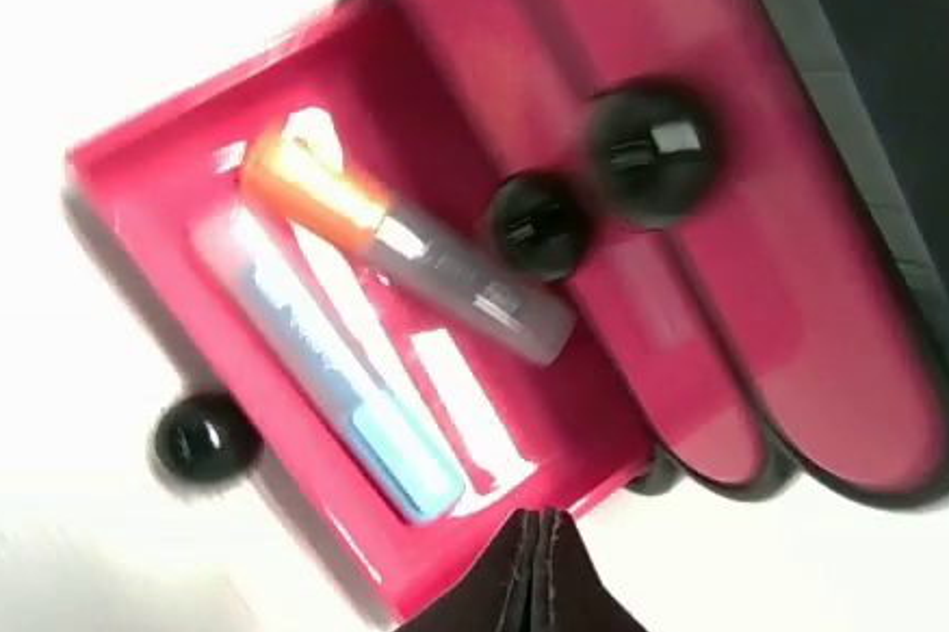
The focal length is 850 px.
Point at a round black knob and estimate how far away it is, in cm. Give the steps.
Location: (655, 141)
Opposite edges: (632, 84), (677, 219)
Size in the image = sqrt((677 - 632)^2 + (219 - 84)^2) = 142 px
True size ≈ 2.7 cm
Depth = focal length * true size / size in the image = 850 * 2.7 / 142 = 16.2 cm
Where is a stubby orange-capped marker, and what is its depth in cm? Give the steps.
Location: (347, 206)
Opposite edges: (248, 149), (566, 338)
Size in the image = sqrt((566 - 248)^2 + (338 - 149)^2) = 370 px
True size ≈ 11.7 cm
Depth = focal length * true size / size in the image = 850 * 11.7 / 370 = 26.9 cm
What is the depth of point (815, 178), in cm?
15.3
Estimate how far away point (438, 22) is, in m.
0.226
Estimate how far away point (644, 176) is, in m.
0.157
